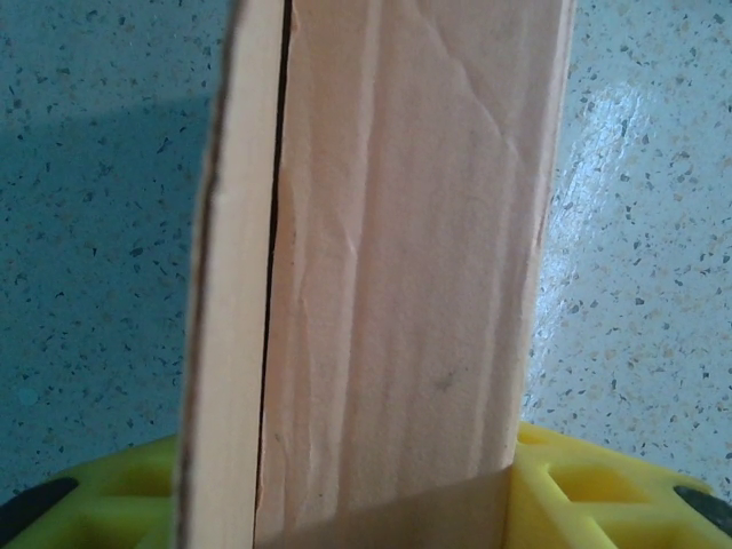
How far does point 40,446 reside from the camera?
0.174m

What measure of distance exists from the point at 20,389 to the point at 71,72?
12.1 centimetres

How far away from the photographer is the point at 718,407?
0.566 feet

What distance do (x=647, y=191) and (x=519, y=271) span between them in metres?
0.134

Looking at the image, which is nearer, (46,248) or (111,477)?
(111,477)

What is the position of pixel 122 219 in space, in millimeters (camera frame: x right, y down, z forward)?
(-90, -20, 164)

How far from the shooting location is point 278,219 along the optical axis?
6.1 cm

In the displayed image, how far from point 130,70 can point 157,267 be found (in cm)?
7.1

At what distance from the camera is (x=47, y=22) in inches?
6.14

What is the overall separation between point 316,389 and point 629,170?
0.153 m

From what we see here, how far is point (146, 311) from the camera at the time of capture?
168 mm

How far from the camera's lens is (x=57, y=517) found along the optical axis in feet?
0.182

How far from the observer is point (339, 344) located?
63 mm

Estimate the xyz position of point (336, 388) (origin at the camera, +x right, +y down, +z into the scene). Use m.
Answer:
(-0.004, 0.016, 0.063)

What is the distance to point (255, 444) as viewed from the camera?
0.063m

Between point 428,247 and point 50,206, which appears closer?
point 428,247
